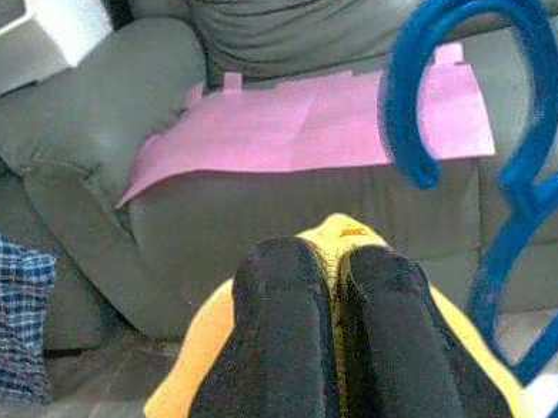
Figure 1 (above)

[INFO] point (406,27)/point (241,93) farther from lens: Point (241,93).
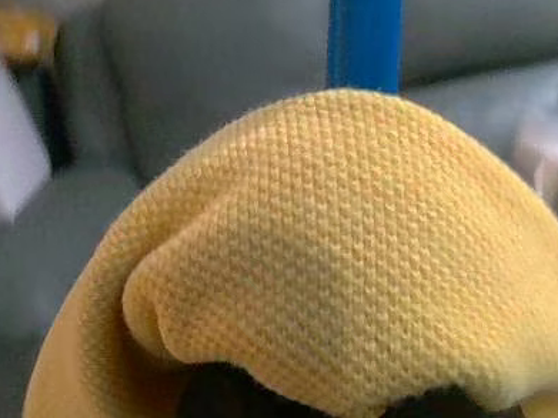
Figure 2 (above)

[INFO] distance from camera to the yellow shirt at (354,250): 0.058 m.
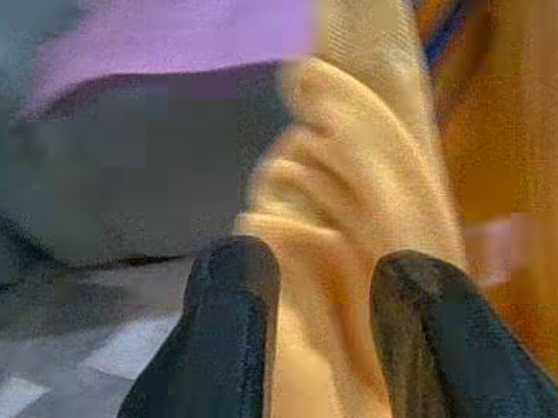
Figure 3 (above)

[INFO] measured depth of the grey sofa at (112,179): 0.859 m.
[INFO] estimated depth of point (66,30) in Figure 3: 0.927 m.
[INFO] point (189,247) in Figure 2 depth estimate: 0.061 m.
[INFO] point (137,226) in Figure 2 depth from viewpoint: 0.071 m.
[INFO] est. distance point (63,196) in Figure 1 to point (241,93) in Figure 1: 0.388 m.
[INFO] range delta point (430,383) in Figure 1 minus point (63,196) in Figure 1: -0.876 m.
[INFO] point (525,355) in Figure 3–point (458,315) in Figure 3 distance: 0.009 m.
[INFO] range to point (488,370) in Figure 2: 0.059 m.
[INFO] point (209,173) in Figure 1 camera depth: 0.837 m.
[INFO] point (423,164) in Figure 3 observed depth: 0.127 m.
